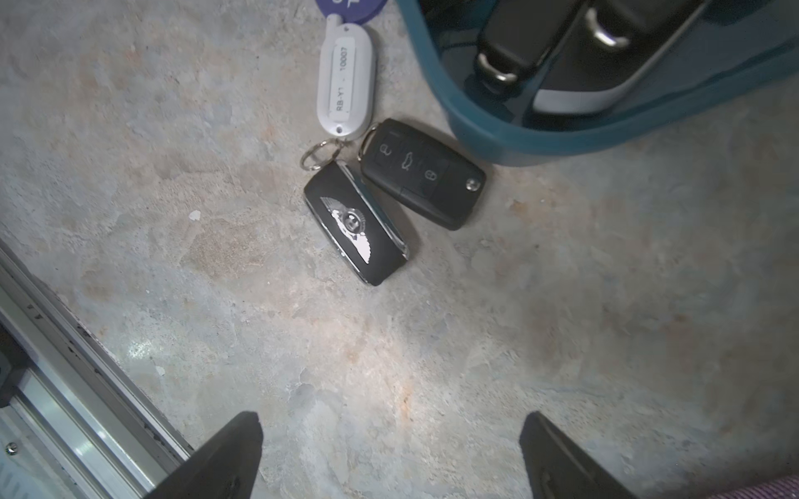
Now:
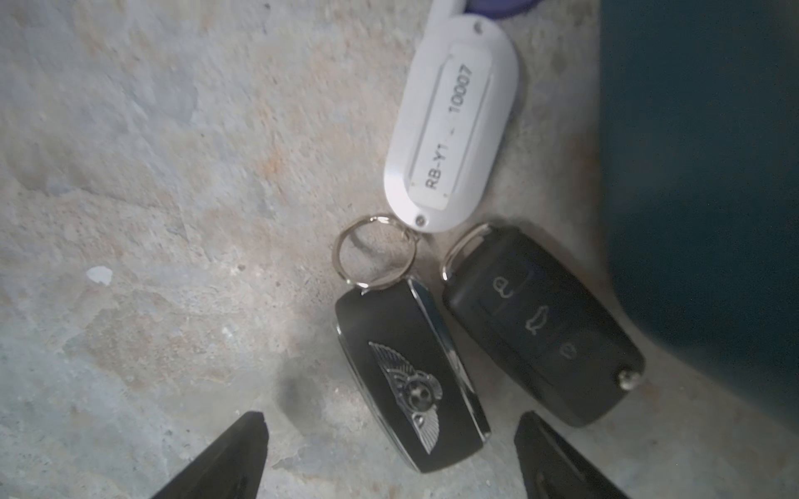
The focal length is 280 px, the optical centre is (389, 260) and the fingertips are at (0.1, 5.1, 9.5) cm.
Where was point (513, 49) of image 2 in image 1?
[366, 33]
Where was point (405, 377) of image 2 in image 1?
[342, 213]
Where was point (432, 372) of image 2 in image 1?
[356, 207]
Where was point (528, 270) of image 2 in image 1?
[396, 135]
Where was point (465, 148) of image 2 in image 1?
[352, 85]
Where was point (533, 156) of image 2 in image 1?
[400, 83]
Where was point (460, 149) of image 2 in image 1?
[350, 87]
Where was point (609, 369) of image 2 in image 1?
[460, 180]
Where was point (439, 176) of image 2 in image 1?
[342, 103]
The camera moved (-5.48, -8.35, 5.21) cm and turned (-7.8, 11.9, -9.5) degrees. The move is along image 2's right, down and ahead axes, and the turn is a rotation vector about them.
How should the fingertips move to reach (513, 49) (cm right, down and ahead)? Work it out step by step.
In image 1: (366, 33)
Lens distortion: small
Corrected for the turn = (366, 33) rotated by (7.8, -11.9, 9.5) degrees = (347, -52)
Parallax in x = 347 - 513 = -166 px
Pixels from centre = 347 - 389 = -42 px
Depth = (focal length * move right - pixels from centre * move ahead) / parallax = (280 * (-5.48) - (-42) * 5.21) / (-166) = (-1534.4 - (-218.82)) / (-166) = -1315.58 / (-166) = 7.9 cm
Right of the camera: about 3.5 cm
Down from the camera: about -5.6 cm
From the fingertips = (right, down, depth) - fingertips = (3.5, -5.6, 7.9) - (0.1, 5.1, 9.5) = (3.4, -10.7, -1.6) cm
Would closing now pinch that exact spot? no
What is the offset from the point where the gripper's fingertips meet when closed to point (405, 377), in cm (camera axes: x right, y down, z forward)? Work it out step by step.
In image 1: (342, 213)
Lens distortion: small
Corrected for the turn = (342, 213) rotated by (7.8, -11.9, 9.5) degrees = (289, 156)
Parallax in y = 156 - 377 = -221 px
Pixels from centre = 156 - 260 = -104 px
Depth = (focal length * move down - pixels from centre * move ahead) / parallax = (280 * (-8.35) - (-104) * 5.21) / (-221) = (-2338 - (-541.84)) / (-221) = -1796.16 / (-221) = 8.1 cm
Right of the camera: about 0.5 cm
Down from the camera: about 3.2 cm
From the fingertips = (right, down, depth) - fingertips = (0.5, 3.2, 8.1) - (0.1, 5.1, 9.5) = (0.4, -1.9, -1.4) cm
Would closing now pinch that exact spot? no
